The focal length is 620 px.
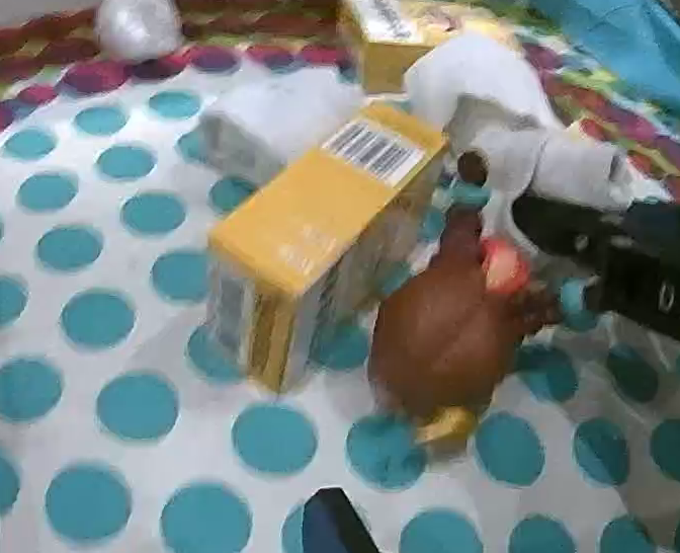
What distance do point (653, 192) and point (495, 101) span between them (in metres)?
0.114

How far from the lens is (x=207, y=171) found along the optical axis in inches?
9.35

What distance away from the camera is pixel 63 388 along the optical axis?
0.167 m

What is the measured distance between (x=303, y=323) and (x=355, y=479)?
0.047 metres

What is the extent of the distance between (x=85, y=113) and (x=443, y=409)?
0.196 meters

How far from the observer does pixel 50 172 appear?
22.5 cm

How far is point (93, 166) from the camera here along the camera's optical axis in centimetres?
23.1

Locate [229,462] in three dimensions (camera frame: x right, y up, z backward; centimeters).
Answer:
(-2.9, -5.1, -16.3)

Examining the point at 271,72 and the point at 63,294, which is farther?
the point at 271,72

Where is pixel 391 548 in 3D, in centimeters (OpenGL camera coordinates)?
(1.7, -7.1, -15.5)

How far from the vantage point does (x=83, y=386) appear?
0.555 feet

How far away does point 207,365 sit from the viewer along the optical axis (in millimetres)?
182

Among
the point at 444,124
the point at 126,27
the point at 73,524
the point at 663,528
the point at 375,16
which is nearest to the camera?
the point at 73,524

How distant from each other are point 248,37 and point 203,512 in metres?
0.245

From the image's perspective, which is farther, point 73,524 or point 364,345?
point 364,345

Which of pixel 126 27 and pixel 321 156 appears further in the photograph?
pixel 126 27

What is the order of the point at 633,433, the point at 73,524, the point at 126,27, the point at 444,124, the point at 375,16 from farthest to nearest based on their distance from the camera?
the point at 375,16 > the point at 126,27 > the point at 444,124 > the point at 633,433 > the point at 73,524

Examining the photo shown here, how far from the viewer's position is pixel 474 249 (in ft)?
0.569

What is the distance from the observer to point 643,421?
7.64 inches

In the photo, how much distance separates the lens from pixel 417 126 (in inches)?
7.39

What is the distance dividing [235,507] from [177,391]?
0.039m

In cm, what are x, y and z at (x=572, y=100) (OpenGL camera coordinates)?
(13.5, 9.6, -32.2)

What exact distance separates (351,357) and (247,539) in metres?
0.065
